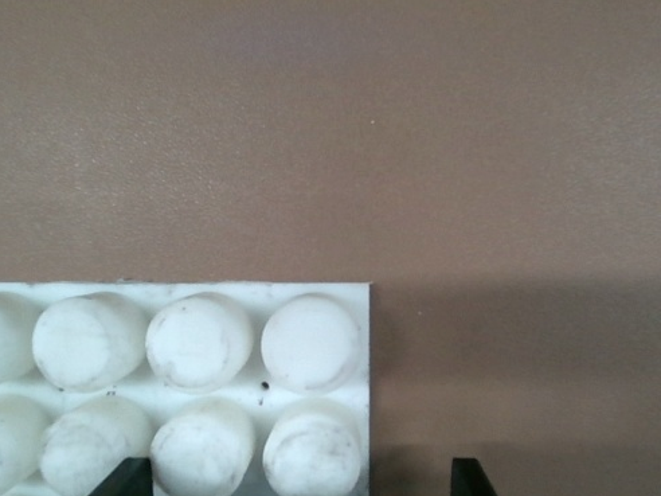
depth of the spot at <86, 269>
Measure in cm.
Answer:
About 16.3cm from the camera.
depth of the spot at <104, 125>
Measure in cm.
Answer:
About 16.1cm from the camera.
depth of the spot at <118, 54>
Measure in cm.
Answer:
About 16.1cm from the camera.
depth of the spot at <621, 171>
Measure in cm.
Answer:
About 15.4cm from the camera.
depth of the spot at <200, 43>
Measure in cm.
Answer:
About 16.0cm from the camera.
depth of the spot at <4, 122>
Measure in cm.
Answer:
About 16.3cm from the camera.
